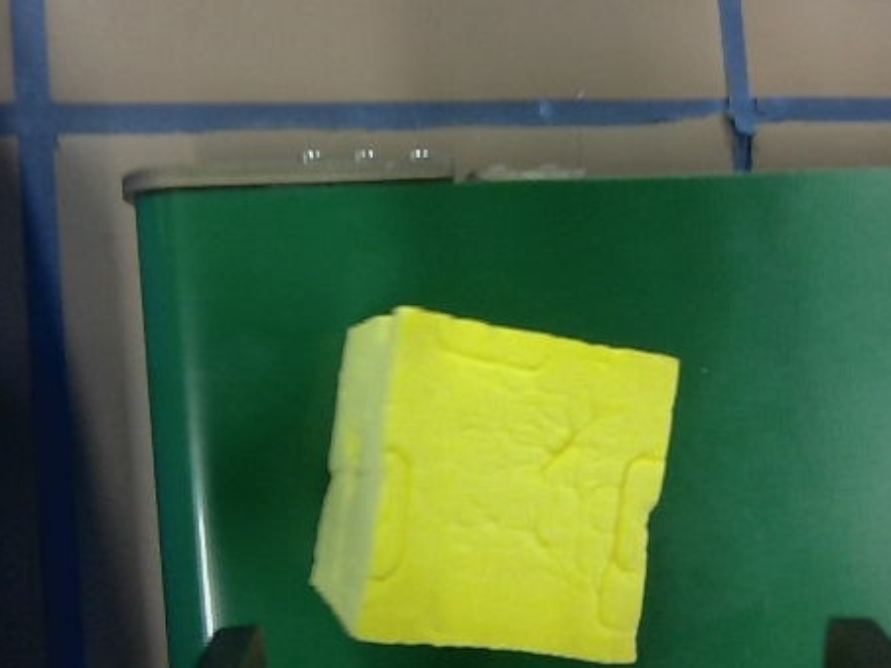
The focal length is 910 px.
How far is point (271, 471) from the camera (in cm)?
22.2
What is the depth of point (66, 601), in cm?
27.1
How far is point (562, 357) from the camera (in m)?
0.185
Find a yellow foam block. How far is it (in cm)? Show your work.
Location: (497, 454)
Endpoints: (470, 645), (515, 329)
Size in pixels = √((515 - 470)² + (645 - 329)²) = 319 px
Physical size ≈ 6.2 cm
Distance = focal length × physical size / size in pixels = 910 × 6.2 / 319 = 17.7 cm
